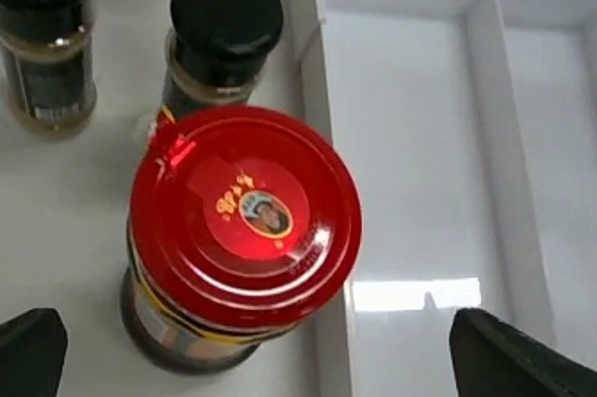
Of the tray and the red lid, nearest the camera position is the red lid.
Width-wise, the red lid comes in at 0.064 m.
